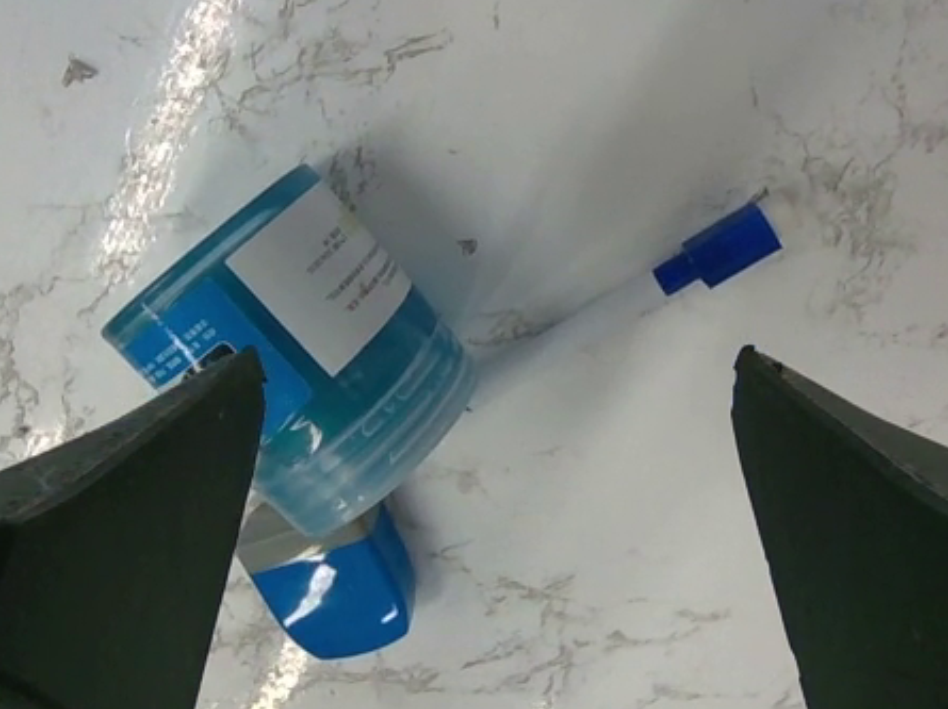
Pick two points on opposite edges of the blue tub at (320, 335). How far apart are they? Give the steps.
Actual size ~ 7.0 cm
Edge pixels: (200, 243), (407, 476)
Size in the image = sqrt((407 - 200)**2 + (476 - 243)**2) = 312 px
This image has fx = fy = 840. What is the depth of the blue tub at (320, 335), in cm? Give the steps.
Distance from the camera = focal length * actual size / size in the image = 840 * 7.0 / 312 = 18.8 cm
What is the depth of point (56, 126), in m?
0.235
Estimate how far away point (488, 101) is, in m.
0.226
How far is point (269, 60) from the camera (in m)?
0.226
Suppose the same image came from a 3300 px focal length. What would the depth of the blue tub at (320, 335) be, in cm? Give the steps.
Distance from the camera = focal length * actual size / size in the image = 3300 * 7.0 / 312 = 74.0 cm
